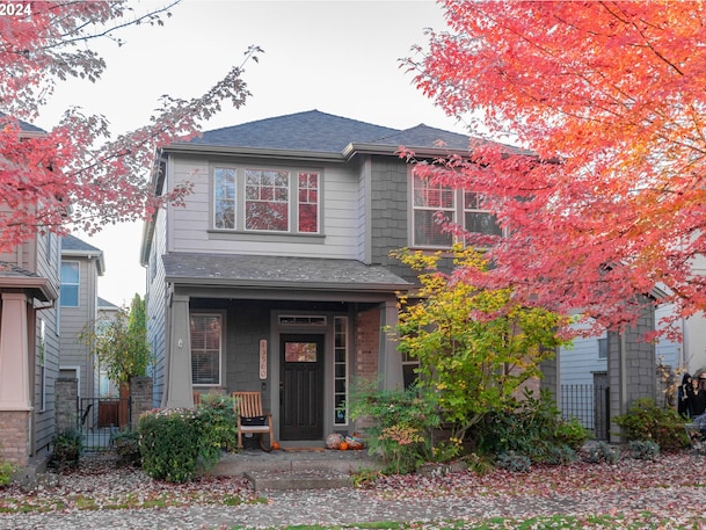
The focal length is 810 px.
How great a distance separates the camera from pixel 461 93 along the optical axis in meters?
9.43

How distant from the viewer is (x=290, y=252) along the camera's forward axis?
15.5 m

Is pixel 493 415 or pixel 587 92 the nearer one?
pixel 587 92

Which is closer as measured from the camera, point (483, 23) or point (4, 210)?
point (483, 23)

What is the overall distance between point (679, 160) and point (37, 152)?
644cm

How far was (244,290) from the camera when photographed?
13.5m

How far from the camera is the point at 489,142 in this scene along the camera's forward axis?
1040 centimetres

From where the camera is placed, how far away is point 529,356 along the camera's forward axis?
1356 centimetres

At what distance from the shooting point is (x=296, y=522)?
9.08 m

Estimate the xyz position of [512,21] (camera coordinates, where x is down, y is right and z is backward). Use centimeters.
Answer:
(-248, 163, -829)

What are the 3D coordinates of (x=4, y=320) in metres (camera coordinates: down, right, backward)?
(0.81, -5.09, -11.87)

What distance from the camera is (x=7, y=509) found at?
963 centimetres

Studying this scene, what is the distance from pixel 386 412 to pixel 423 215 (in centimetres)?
451

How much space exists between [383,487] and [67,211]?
19.0ft

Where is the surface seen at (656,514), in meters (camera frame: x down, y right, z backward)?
(2.88, 3.51, -9.43)

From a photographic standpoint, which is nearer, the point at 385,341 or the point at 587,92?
the point at 587,92

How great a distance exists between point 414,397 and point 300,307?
137 inches

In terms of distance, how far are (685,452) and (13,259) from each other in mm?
12301

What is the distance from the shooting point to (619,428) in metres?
16.1

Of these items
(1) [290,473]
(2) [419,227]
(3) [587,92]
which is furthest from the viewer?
(2) [419,227]

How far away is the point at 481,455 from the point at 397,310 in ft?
9.11

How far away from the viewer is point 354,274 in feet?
47.3

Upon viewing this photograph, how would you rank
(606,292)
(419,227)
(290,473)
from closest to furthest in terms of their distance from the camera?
1. (606,292)
2. (290,473)
3. (419,227)
